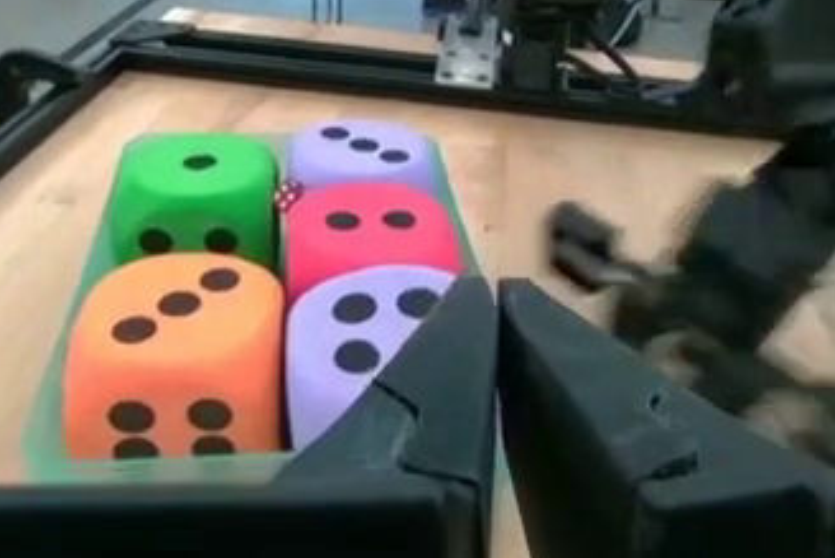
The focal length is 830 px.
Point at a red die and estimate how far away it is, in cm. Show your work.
Location: (365, 225)
Opposite edges: (285, 248), (450, 220)
Span in pixels = sqrt((450 - 285)^2 + (248 - 220)^2) = 167 px
Actual span: about 8.0 cm
Distance from the camera = focal length * actual span / span in pixels = 830 * 8.0 / 167 = 39.8 cm
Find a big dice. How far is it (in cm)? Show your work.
Location: (171, 370)
Opposite edges: (68, 359), (282, 352)
Span in pixels = sqrt((282 - 68)^2 + (359 - 352)^2) = 214 px
Actual span: about 7.9 cm
Distance from the camera = focal length * actual span / span in pixels = 830 * 7.9 / 214 = 30.6 cm
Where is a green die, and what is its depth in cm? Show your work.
Location: (194, 182)
Opposite edges: (114, 196), (271, 202)
Span in pixels = sqrt((271 - 114)^2 + (202 - 196)^2) = 157 px
Actual span: about 7.9 cm
Distance from the camera = focal length * actual span / span in pixels = 830 * 7.9 / 157 = 41.8 cm
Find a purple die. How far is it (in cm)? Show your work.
Location: (342, 151)
Opposite edges: (291, 152), (434, 158)
Span in pixels = sqrt((434 - 291)^2 + (158 - 152)^2) = 143 px
Actual span: about 7.9 cm
Distance from the camera = focal length * actual span / span in pixels = 830 * 7.9 / 143 = 45.9 cm
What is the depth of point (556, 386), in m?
0.077
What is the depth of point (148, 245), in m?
0.413
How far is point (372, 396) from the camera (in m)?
0.073
